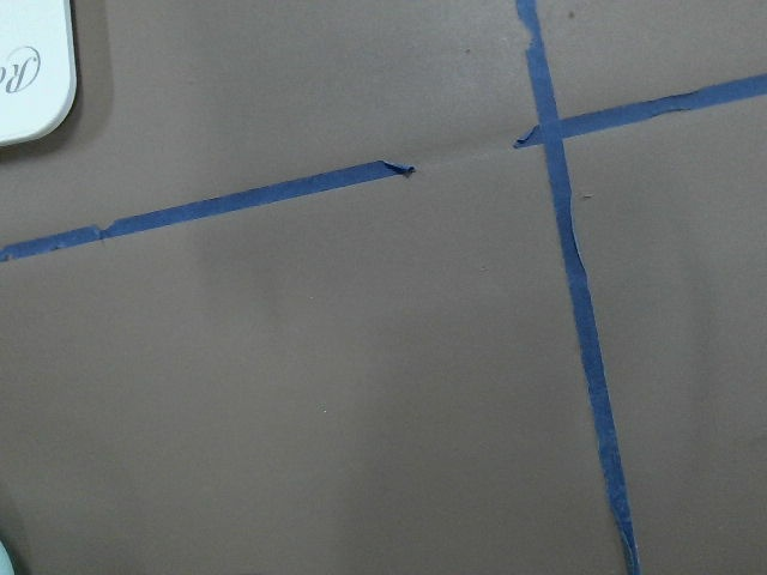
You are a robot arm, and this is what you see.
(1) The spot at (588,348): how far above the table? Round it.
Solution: approx. 0 in
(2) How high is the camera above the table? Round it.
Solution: approx. 12 in
